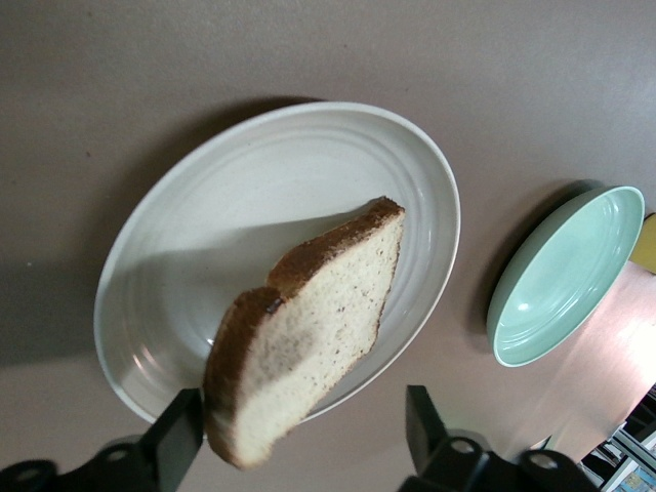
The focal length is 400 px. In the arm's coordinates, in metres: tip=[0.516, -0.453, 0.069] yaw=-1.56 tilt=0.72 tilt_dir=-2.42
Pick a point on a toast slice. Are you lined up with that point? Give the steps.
Toast slice: pixel (309, 328)
Where the gripper would land, going straight down: (293, 378)
Error right in the image ~ 0.010 m
Error up in the image ~ 0.022 m
Image right, in the arm's axes = (cos(yaw), sin(yaw)) = (cos(-1.56), sin(-1.56)) = (0.011, -1.000)
Image up, in the arm's axes = (-sin(yaw), cos(yaw)) = (1.000, 0.011)
Move = error right * image right + error up * image up = 0.010 * (0.011, -1.000) + 0.022 * (1.000, 0.011) = (0.022, -0.010) m
Target = tip + move = (0.516, -0.453) + (0.022, -0.010) = (0.538, -0.463) m
Distance to move = sqrt(0.022**2 + (-0.010)**2) = 0.024 m
Lined up (within 0.02 m)? 0.024 >= 0.02, so no
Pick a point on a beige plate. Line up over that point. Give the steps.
Beige plate: pixel (257, 185)
Where the gripper would land, going straight down: (293, 378)
Error right in the image ~ 0.014 m, ignoring height (the point only appears left of the landing spot because of the viewpoint)
Error up in the image ~ 0.067 m
Image right, in the arm's axes = (cos(yaw), sin(yaw)) = (cos(-1.56), sin(-1.56)) = (0.011, -1.000)
Image up, in the arm's axes = (-sin(yaw), cos(yaw)) = (1.000, 0.011)
Move = error right * image right + error up * image up = 0.014 * (0.011, -1.000) + 0.067 * (1.000, 0.011) = (0.067, -0.013) m
Target = tip + move = (0.516, -0.453) + (0.067, -0.013) = (0.583, -0.466) m
Distance to move = sqrt(0.067**2 + (-0.013)**2) = 0.068 m
Lined up before the move (within 0.02 m)? 0.068 >= 0.02, so no
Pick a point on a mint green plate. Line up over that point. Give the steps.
Mint green plate: pixel (569, 275)
Where the gripper would land, going straight down: (293, 378)
Error right in the image ~ 0.334 m
Error up in the image ~ -0.115 m, ignoring height (the point only appears above the landing spot because of the viewpoint)
Image right, in the arm's axes = (cos(yaw), sin(yaw)) = (cos(-1.56), sin(-1.56)) = (0.011, -1.000)
Image up, in the arm's axes = (-sin(yaw), cos(yaw)) = (1.000, 0.011)
Move = error right * image right + error up * image up = 0.334 * (0.011, -1.000) + (-0.115) * (1.000, 0.011) = (-0.111, -0.335) m
Target = tip + move = (0.516, -0.453) + (-0.111, -0.335) = (0.405, -0.788) m
Distance to move = sqrt((-0.111)**2 + (-0.335)**2) = 0.353 m
Lined up before the move (within 0.02 m)? 0.353 >= 0.02, so no
